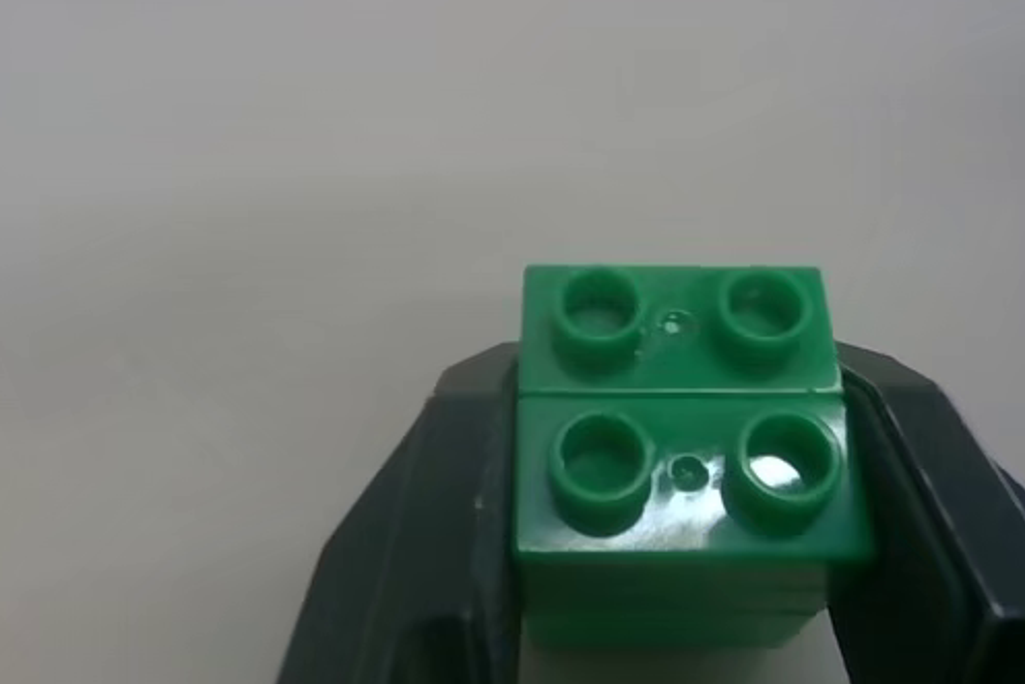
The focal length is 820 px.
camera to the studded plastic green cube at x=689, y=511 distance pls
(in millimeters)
72 mm
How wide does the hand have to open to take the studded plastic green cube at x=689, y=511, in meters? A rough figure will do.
0.03 m
